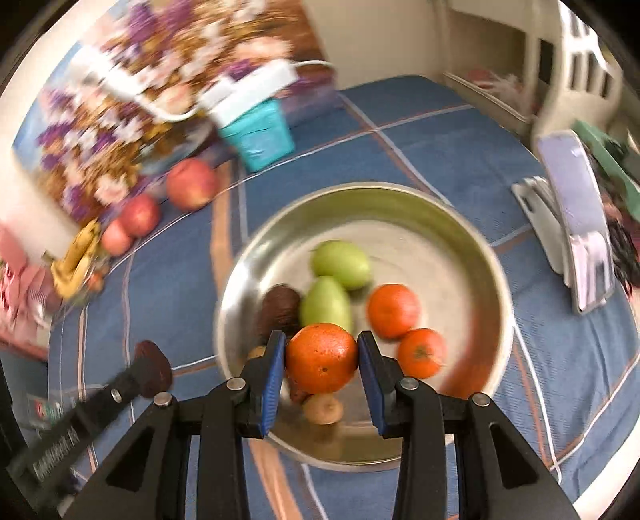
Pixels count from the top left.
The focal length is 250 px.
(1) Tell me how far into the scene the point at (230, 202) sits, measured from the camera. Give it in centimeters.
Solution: approximately 29.6 cm
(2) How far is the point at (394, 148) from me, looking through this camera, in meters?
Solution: approximately 0.262 m
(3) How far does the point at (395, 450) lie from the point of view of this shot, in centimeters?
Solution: approximately 12.5 cm
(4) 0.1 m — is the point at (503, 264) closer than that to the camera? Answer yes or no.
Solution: no
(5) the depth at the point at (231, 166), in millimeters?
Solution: approximately 345 mm
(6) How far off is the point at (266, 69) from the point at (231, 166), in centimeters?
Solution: approximately 17.0 cm
